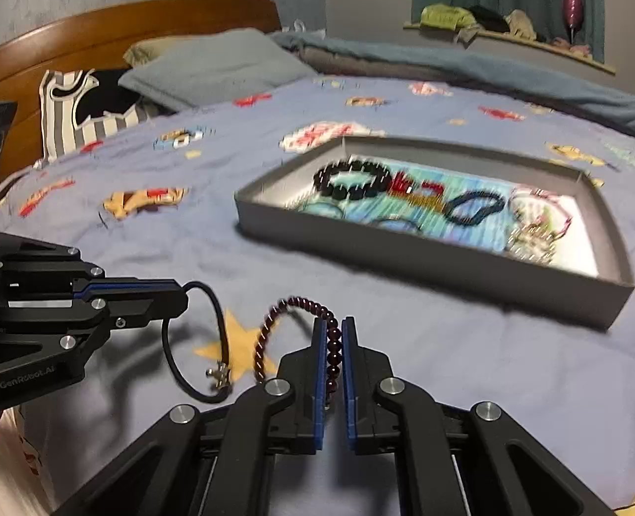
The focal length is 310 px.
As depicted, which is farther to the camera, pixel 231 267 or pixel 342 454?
pixel 231 267

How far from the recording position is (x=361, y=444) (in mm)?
67

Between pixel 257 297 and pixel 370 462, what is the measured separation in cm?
11.7

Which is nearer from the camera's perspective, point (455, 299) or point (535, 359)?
point (535, 359)

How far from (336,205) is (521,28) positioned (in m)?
2.45

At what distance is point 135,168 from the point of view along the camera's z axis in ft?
1.46

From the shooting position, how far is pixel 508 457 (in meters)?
0.05

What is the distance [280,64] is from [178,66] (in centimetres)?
42.9

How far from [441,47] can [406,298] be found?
233.8 centimetres

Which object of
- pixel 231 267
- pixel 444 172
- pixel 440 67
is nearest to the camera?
pixel 231 267

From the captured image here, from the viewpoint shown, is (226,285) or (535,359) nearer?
(535,359)

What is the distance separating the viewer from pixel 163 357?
0.508 feet

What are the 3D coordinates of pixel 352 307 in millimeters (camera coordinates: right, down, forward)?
(20, 28, 170)

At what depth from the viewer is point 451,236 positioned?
0.22 m

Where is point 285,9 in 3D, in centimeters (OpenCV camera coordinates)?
(-24.1, -168.0, 155.6)

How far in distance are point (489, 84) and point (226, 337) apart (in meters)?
1.18

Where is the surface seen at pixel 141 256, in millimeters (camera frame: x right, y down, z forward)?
(-142, -1, 217)

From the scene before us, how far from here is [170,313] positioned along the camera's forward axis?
0.15 meters

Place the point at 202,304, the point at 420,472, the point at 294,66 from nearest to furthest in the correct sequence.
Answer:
the point at 420,472 < the point at 202,304 < the point at 294,66

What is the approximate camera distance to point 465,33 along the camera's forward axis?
1.50m

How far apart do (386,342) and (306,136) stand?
386mm

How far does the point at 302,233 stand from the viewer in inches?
8.42

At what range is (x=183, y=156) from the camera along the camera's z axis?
1.441ft
